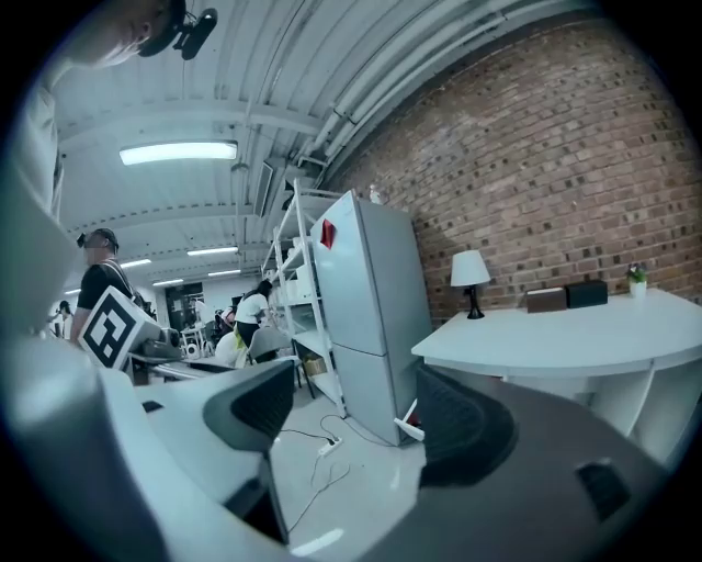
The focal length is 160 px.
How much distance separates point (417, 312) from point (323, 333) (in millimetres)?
665

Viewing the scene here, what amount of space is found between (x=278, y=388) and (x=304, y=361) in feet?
5.81

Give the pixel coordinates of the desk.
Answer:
[569,328]

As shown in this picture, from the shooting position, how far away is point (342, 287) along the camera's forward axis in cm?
93.0

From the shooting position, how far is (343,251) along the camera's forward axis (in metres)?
0.88

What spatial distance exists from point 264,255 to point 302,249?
413.7 cm

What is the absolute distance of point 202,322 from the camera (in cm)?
367.5

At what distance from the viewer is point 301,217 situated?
46.61 inches

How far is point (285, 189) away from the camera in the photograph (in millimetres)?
1753

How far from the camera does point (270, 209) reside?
101.05 inches

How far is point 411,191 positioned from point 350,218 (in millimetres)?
683

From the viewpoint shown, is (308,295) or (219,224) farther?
(219,224)

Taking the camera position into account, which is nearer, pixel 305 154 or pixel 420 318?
pixel 420 318

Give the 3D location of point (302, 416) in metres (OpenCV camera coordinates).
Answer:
(-0.441, 1.202, 1.171)

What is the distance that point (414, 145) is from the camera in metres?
1.05

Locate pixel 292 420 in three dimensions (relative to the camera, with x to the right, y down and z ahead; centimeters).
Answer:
(-51.9, 122.2, 112.2)

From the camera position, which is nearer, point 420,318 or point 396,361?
point 396,361

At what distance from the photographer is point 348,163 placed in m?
1.70
